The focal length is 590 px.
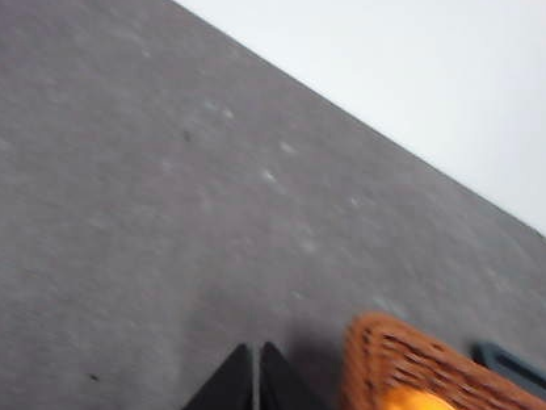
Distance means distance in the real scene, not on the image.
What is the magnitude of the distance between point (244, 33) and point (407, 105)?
225 mm

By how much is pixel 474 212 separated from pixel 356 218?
0.287 m

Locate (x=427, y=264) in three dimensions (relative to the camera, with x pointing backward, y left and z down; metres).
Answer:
(-0.565, -0.146, 0.056)

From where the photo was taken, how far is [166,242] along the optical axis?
0.366 meters

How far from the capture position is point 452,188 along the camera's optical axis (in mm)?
793

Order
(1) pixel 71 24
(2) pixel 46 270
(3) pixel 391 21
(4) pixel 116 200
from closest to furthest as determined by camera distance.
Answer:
(2) pixel 46 270 → (4) pixel 116 200 → (1) pixel 71 24 → (3) pixel 391 21

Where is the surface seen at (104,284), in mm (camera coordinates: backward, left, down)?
(-311, 88, 42)

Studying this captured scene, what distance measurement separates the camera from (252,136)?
55.2 centimetres

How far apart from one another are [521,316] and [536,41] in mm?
329

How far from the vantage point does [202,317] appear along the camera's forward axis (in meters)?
0.335

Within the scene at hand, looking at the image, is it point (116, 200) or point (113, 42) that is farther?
point (113, 42)

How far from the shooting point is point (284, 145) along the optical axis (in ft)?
1.901

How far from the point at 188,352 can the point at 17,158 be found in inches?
5.94

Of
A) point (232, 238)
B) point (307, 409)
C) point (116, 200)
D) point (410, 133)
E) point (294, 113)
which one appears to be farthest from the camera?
point (410, 133)

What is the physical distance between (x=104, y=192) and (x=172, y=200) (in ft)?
0.168

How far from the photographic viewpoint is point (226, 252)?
39.4 cm

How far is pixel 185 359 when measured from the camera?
30.4 centimetres

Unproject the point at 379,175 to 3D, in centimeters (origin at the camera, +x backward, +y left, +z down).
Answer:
(-67.1, -12.0, -3.3)

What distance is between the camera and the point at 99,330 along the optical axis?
0.287m

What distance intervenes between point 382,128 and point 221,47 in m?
0.241

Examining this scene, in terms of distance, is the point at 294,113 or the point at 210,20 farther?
the point at 210,20

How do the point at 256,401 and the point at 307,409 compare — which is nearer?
the point at 307,409

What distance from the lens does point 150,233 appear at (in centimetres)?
36.3
